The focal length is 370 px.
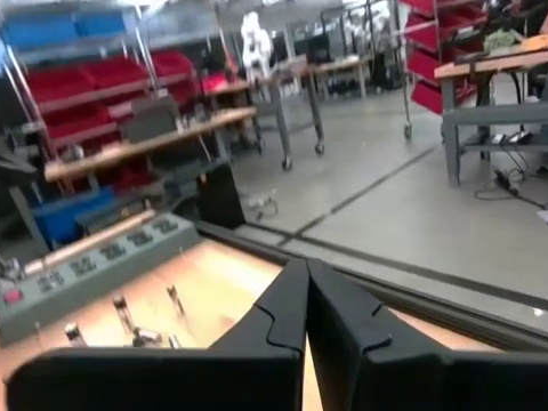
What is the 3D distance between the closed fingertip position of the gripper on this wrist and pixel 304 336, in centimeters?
4.5

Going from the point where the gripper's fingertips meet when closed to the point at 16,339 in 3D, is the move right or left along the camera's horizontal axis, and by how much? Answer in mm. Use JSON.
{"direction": "left", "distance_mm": 367}

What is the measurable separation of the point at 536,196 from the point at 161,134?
2.605 metres

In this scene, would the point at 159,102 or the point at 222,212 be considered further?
the point at 159,102

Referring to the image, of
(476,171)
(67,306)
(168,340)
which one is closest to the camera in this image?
(168,340)

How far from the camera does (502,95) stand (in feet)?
10.026

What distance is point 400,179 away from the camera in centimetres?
295.9

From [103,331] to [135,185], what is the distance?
9.406ft

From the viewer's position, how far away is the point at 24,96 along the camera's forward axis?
2.989 metres

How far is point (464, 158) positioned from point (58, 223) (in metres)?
3.065

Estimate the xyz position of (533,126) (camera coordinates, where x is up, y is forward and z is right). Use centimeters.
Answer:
(54.3, 254.2, 177.8)

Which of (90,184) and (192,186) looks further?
(90,184)

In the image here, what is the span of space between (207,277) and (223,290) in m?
0.054

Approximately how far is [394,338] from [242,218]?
8.720 feet

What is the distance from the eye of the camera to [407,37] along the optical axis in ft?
11.664

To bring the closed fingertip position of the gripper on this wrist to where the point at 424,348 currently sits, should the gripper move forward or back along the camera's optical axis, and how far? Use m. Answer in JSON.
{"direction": "back", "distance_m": 0.053}

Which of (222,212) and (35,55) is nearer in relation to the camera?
(222,212)

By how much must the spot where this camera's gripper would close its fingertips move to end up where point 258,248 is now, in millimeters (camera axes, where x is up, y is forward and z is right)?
(-47, 462, -34)

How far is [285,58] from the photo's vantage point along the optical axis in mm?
4398

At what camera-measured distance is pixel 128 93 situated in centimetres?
337.1

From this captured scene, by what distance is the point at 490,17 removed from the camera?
2726mm

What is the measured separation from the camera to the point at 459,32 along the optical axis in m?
2.989

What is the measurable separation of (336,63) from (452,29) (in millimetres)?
1863

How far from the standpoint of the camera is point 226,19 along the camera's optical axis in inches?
158.00

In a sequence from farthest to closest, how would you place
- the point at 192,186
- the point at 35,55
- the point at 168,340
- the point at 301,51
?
the point at 301,51 → the point at 35,55 → the point at 192,186 → the point at 168,340

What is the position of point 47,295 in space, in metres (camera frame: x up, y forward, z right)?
(-0.129, 0.528, -0.327)

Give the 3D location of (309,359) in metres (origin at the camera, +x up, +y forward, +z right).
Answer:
(-0.148, 0.357, 0.034)
